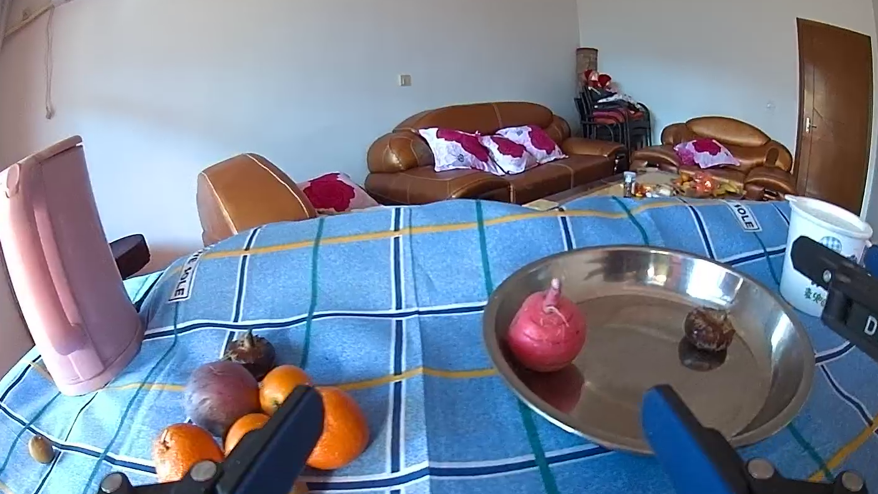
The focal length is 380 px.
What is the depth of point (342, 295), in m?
0.322
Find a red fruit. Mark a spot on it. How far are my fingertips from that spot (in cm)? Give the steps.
Where the fingertips would meet: at (480, 379), depth ≈ 13.1 cm
Red fruit: at (546, 335), depth ≈ 22.5 cm
Forward = object depth − fingertip depth = 22.5 − 13.1 = 9.4 cm
Right of the fingertips ≈ 3.9 cm
Down from the fingertips ≈ -0.1 cm
Distance = √(forward² + right² + down²) = √(9.4² + 3.9² + (-0.1)²) = 10.2 cm
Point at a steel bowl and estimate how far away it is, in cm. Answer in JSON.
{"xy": [786, 384], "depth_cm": 17.6}
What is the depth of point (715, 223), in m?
0.357
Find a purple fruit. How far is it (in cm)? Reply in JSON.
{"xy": [221, 395], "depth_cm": 17.9}
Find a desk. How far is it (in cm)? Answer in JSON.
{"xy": [430, 478], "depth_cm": 17.1}
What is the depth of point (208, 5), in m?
1.396
